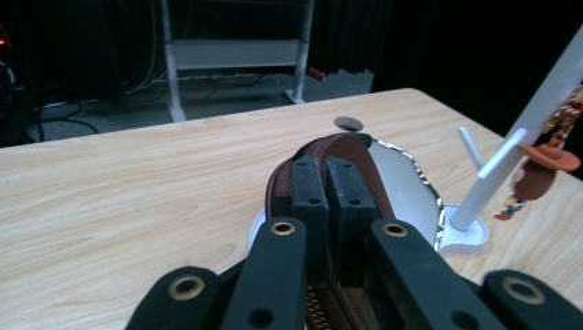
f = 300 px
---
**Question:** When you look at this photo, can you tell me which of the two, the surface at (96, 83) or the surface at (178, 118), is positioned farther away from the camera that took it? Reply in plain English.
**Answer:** The surface at (178, 118), I'd say.

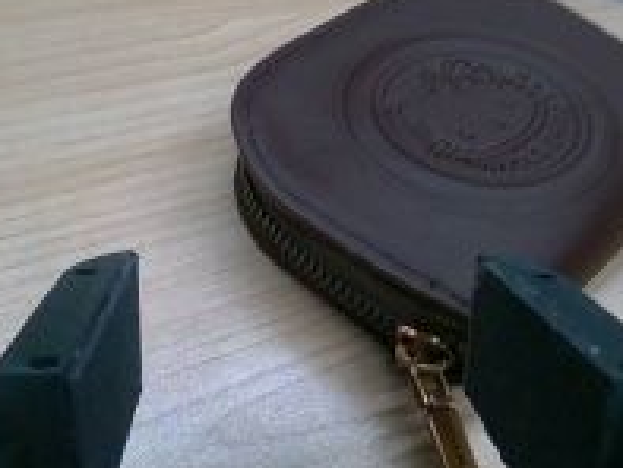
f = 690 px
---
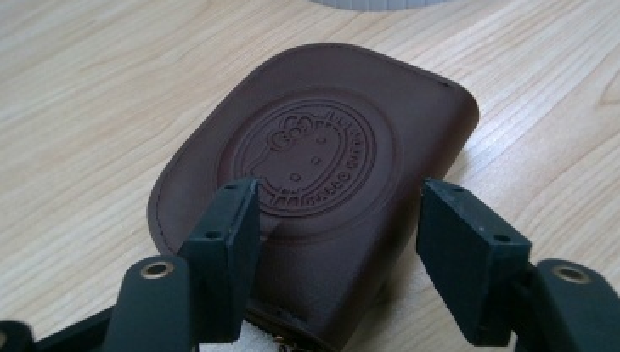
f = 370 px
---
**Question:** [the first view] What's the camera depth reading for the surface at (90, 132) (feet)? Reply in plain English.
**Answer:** The depth is 5 ft.

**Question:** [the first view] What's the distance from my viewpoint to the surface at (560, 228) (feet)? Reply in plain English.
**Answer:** Looks like 1 ft.

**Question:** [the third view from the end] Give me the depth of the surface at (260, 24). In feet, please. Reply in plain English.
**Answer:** The camera is 6 ft from the surface at (260, 24).

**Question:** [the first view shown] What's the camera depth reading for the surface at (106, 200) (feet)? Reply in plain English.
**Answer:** The surface at (106, 200) sits about 1 ft away.

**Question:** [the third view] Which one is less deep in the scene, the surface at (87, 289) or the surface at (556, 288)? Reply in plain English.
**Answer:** Should be the surface at (556, 288).

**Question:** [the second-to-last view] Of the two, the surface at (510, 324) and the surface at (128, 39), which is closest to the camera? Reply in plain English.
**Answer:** The nearer one is the surface at (510, 324).

